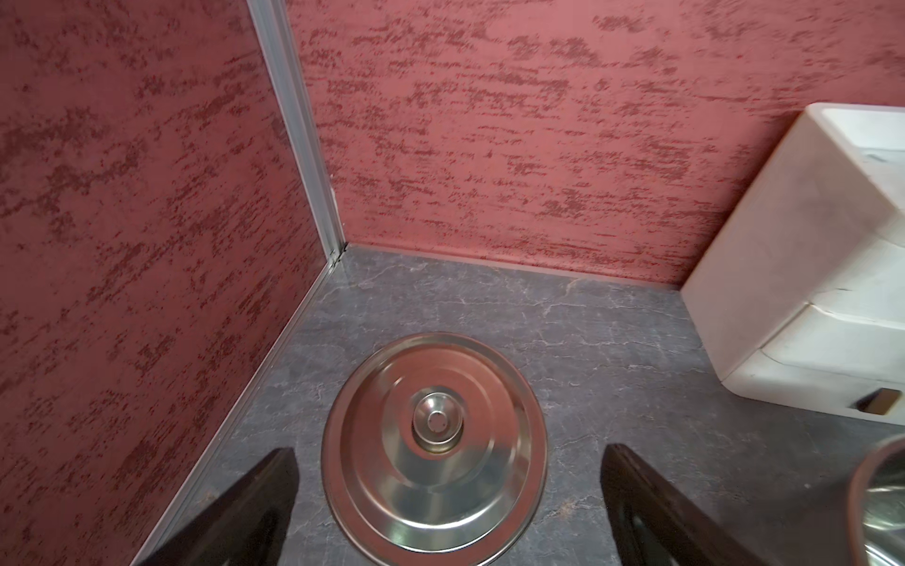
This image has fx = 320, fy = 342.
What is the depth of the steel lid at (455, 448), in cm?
37.3
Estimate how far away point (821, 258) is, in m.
0.32
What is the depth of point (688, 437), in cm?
38.3
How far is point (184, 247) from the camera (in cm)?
35.3
